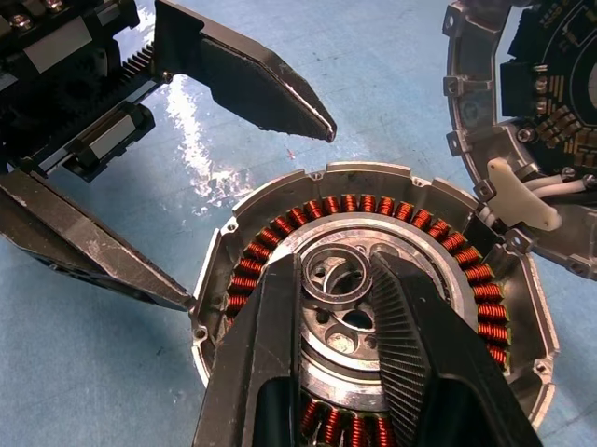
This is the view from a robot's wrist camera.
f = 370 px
Prompt: hey which is further back, the surface at [463, 29] or the surface at [144, 376]
Response: the surface at [144, 376]

Prompt: Along the viewing direction, how far away is the surface at [443, 364]? (in centimetres)
Response: about 6.1 centimeters

Prompt: What's the camera depth reading for the surface at [212, 295]? (in centimetres)
Response: about 10.7 centimeters

Prompt: Need to know the nearer one: the surface at [34, 394] or the surface at [493, 48].
Response: the surface at [493, 48]

Prompt: Tell me how far into the scene the surface at [216, 372] sits, measured from the camera. (in centimetres)
Response: about 6.2 centimeters

Prompt: The surface at [144, 376] from the surface at [463, 29], distance? (in centimetres)
Response: about 14.2 centimeters

